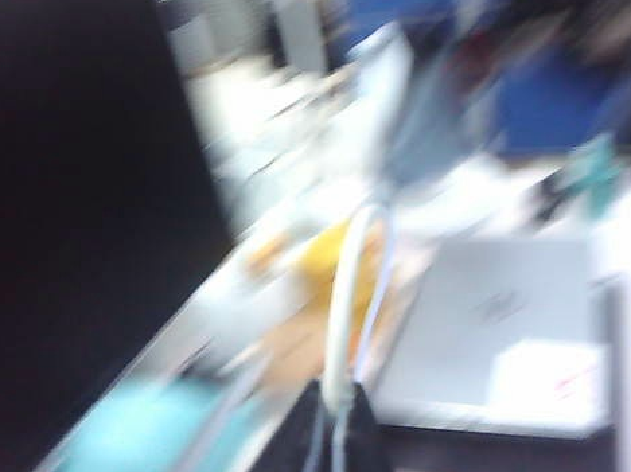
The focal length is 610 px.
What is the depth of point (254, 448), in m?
0.547
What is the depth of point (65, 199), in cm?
43.9
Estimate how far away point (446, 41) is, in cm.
23.0
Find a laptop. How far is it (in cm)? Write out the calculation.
Location: (499, 351)
Edges: (400, 334), (603, 338)
Size in pixels = sqrt((603 - 400)^2 + (338 - 334)^2) = 203 px
Actual size ≈ 22.4 cm
Depth = focal length * actual size / size in pixels = 610 * 22.4 / 203 = 67.3 cm
